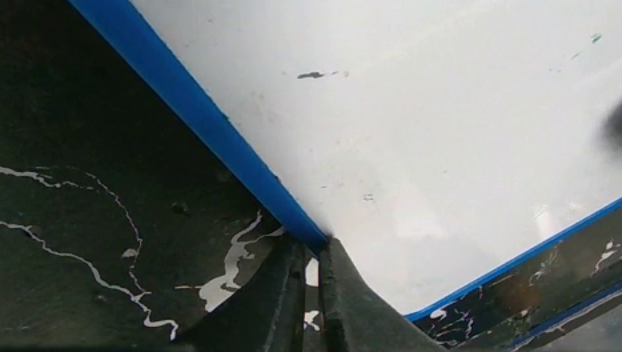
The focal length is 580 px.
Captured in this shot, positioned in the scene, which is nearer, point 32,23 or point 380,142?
point 32,23

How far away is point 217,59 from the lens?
0.091m

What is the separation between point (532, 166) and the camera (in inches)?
6.39

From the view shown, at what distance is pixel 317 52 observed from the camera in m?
0.098

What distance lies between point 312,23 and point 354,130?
1.22 inches

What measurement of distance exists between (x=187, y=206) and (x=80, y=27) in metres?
0.049

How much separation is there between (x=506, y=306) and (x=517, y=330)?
0.062 metres

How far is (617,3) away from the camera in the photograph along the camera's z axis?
11.9cm

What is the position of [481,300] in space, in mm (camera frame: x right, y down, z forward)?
(78, 56, 260)

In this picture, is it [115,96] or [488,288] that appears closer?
[115,96]

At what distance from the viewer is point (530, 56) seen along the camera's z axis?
0.123m

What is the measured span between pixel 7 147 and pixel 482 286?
20.1 centimetres

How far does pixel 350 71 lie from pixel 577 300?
1.013ft

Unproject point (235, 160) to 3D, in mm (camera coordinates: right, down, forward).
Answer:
(-14, -3, 110)

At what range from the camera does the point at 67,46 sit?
81 millimetres

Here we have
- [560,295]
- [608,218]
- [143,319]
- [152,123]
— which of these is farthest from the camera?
[560,295]

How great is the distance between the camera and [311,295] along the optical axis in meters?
0.169

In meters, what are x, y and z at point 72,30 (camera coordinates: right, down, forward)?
(-0.033, -0.020, 0.079)

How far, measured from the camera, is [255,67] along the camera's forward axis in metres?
0.096

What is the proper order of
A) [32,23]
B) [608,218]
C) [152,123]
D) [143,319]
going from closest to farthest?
[32,23] → [152,123] → [143,319] → [608,218]

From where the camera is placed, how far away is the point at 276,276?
0.357 feet

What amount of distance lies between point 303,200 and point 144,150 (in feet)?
0.134

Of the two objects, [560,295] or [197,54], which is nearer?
[197,54]
